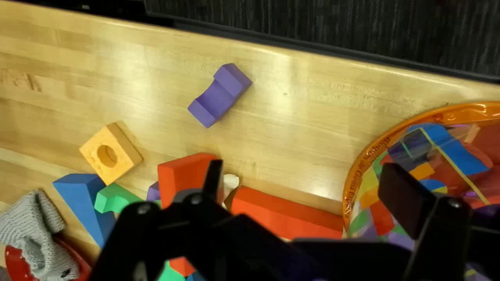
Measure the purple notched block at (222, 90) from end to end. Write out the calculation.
True size ≈ 8.0 cm
Edge pixels: (197, 119), (240, 70)
Apparent size = √((240 − 197)² + (119 − 70)²) = 65 px
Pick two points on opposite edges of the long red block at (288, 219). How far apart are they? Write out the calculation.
True size ≈ 15.0 cm
Edge pixels: (232, 202), (341, 235)
Apparent size = √((341 − 232)² + (235 − 202)²) = 114 px
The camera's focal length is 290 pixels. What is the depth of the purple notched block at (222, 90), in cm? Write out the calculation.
Distance from the camera = focal length × true size / apparent size = 290 × 8.0 / 65 = 35.7 cm
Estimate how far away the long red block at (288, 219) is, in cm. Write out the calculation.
Distance from the camera = focal length × true size / apparent size = 290 × 15.0 / 114 = 38.2 cm
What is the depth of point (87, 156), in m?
0.470
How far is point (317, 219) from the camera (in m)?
0.385
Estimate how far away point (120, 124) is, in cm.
45.6
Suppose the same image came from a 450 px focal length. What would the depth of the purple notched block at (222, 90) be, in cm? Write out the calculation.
Distance from the camera = focal length × true size / apparent size = 450 × 8.0 / 65 = 55.4 cm
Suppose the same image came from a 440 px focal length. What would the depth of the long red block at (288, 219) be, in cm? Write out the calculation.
Distance from the camera = focal length × true size / apparent size = 440 × 15.0 / 114 = 57.9 cm
